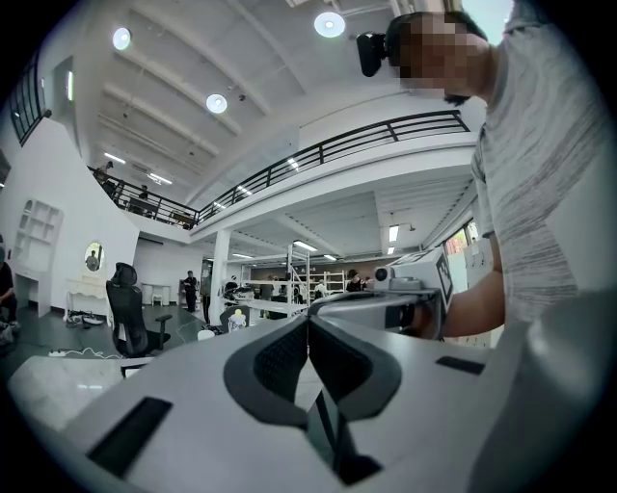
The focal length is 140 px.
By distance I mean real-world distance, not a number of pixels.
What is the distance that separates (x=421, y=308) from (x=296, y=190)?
2368 mm

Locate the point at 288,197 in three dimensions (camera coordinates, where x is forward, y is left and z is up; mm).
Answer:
(2328, 324, 794)

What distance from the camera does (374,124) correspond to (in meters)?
2.052

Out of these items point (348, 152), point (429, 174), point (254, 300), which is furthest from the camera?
point (254, 300)

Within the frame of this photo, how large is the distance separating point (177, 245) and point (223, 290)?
3725 millimetres

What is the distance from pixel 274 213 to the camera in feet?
8.552

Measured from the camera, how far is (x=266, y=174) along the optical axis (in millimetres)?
3328

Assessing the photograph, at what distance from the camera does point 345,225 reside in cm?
385.4

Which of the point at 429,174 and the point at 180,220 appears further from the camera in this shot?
the point at 180,220

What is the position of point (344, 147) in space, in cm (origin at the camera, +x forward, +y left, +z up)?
(235.2, -67.2, 181.6)

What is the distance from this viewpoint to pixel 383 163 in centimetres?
163.8

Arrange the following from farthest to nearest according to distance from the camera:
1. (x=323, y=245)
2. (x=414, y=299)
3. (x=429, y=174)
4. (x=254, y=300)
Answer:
(x=323, y=245), (x=254, y=300), (x=429, y=174), (x=414, y=299)

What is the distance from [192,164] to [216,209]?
11.103 feet

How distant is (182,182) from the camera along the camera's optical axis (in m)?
5.703

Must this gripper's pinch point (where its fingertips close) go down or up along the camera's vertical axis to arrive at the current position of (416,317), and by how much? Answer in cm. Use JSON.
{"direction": "down", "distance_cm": 3.1}

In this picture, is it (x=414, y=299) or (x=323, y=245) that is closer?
(x=414, y=299)

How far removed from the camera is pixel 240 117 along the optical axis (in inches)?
149.70

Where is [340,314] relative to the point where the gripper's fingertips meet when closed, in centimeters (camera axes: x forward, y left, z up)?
(0.2, -1.9, -0.4)

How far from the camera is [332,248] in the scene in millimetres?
5587

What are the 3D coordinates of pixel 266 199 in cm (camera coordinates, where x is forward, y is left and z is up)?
(260.1, 78.2, 86.3)

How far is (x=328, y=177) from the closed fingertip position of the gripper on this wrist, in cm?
219.2

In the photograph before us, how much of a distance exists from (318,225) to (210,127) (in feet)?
17.598

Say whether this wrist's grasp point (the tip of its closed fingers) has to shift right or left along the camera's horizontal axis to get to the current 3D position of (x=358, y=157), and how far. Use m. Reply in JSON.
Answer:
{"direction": "right", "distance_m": 0.673}

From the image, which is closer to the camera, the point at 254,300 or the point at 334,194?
the point at 334,194

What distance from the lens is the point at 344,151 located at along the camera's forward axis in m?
2.347

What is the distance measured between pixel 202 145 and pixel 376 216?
21.599ft

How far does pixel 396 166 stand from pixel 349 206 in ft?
4.543
